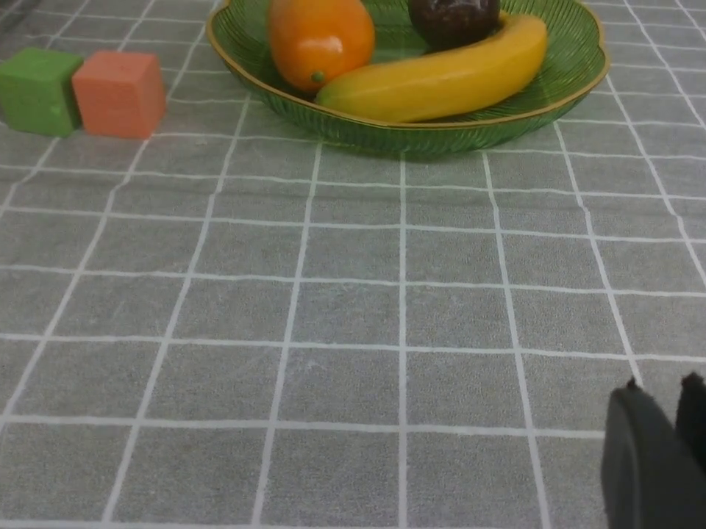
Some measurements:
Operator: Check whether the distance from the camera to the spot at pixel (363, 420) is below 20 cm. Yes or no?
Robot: no
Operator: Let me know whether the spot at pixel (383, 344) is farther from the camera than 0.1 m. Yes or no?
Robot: yes
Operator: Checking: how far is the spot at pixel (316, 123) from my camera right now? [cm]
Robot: Estimated at 36.3 cm.
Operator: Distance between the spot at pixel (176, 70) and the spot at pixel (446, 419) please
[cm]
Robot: roughly 31.7 cm
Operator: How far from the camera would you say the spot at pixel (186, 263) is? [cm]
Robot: About 31.7 cm.
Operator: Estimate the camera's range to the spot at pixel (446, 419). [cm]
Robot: Looks like 25.3 cm.
